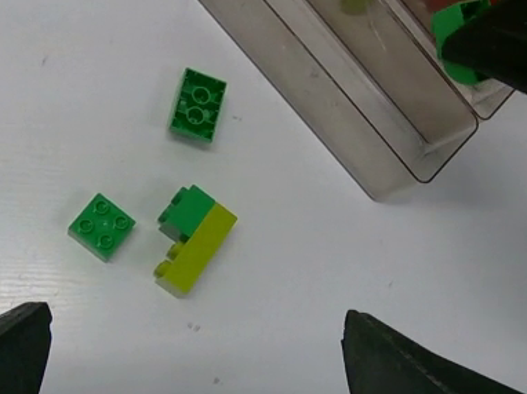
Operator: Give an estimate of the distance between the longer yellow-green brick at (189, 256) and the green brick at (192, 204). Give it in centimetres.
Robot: 3.5 cm.
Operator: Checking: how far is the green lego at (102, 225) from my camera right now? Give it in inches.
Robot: 13.7 in.
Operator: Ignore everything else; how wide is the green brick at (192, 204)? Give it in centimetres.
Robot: 2.2 cm.
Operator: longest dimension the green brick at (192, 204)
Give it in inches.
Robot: 1.4 in.
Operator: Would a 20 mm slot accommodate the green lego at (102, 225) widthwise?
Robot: No.
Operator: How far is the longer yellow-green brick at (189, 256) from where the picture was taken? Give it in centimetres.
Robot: 35.1 cm.
